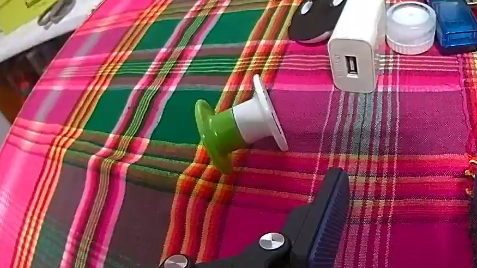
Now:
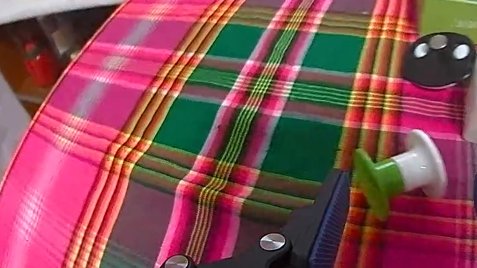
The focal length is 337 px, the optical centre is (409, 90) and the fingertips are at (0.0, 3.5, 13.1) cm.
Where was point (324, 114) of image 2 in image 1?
[209, 83]
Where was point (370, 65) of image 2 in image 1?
[261, 32]
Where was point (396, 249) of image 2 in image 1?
[240, 206]
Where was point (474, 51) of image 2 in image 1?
out of view
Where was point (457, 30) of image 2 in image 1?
out of view
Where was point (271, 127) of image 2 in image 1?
[164, 101]
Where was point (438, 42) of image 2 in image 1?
out of view
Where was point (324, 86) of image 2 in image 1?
[216, 58]
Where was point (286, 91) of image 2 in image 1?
[184, 68]
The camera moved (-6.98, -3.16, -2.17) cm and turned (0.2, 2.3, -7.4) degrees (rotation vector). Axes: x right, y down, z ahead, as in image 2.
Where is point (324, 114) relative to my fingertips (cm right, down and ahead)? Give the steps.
Match in image 1: (209, 83)
Lens distortion: too large to triangulate
Estimated depth ≈ 18.1 cm
Right of the camera = (x - centre x) · depth / focal length = (324 - 409) · 18.1 / 337 = -4.6 cm
Down from the camera = (y - centre y) · depth / focal length = (114 - 90) · 18.1 / 337 = 1.3 cm
From the fingertips = (right, down, depth) - fingertips = (-4.6, 1.3, 18.1) - (0.0, 3.5, 13.1) = (-4.6, -2.2, 5.0) cm
Would the fingertips close on that exact spot? no
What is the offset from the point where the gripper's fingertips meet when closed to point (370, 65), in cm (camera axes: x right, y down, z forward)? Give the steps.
Match in image 1: (261, 32)
Lens distortion: too large to triangulate
Estimated depth ≈ 21.2 cm
Right of the camera = (x - centre x) · depth / focal length = (370 - 409) · 21.2 / 337 = -2.5 cm
Down from the camera = (y - centre y) · depth / focal length = (65 - 90) · 21.2 / 337 = -1.6 cm
From the fingertips = (right, down, depth) - fingertips = (-2.5, -1.6, 21.2) - (0.0, 3.5, 13.1) = (-2.5, -5.1, 8.1) cm
Would the fingertips close on that exact spot? no
